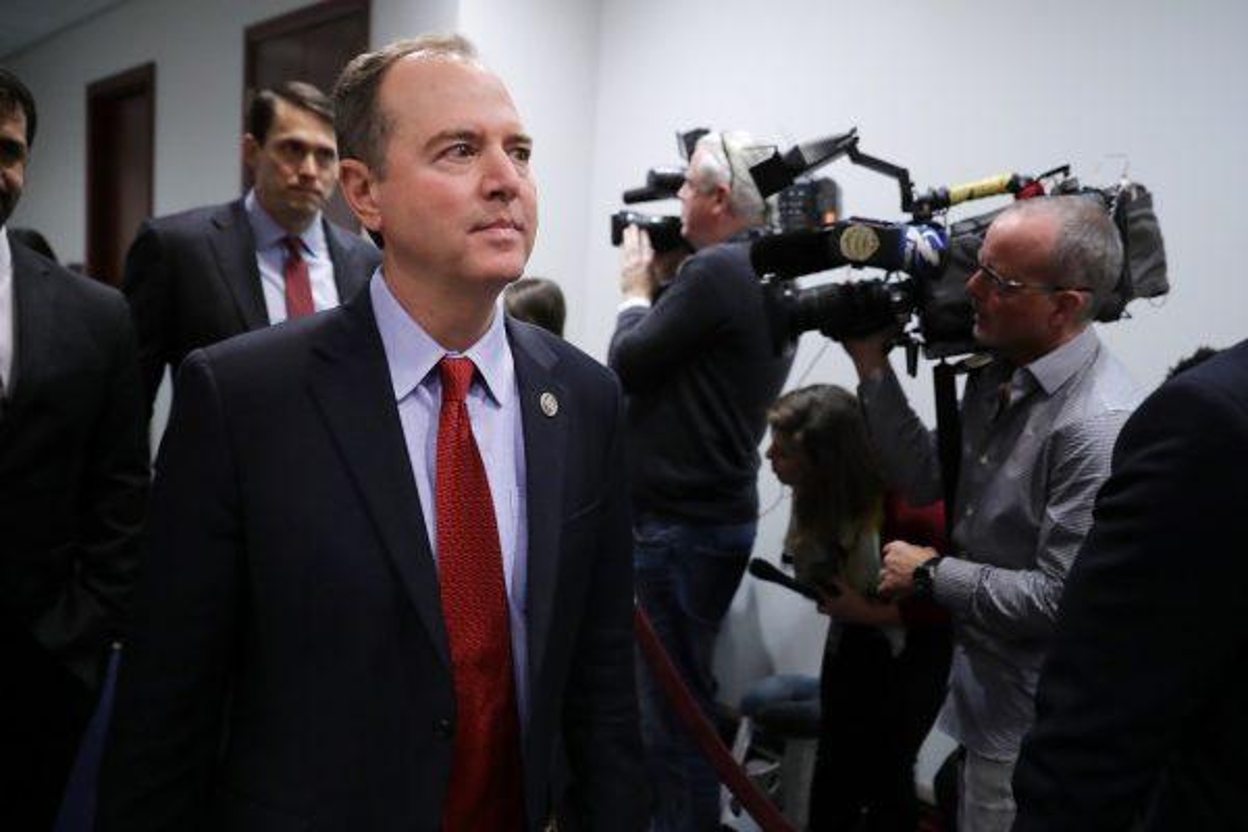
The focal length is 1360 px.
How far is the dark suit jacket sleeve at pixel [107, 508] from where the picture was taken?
5.6 feet

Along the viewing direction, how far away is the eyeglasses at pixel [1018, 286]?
5.3 feet

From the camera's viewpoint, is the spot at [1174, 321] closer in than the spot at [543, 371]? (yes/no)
no

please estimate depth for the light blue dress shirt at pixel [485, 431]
4.3 feet

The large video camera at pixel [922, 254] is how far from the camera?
5.6 feet

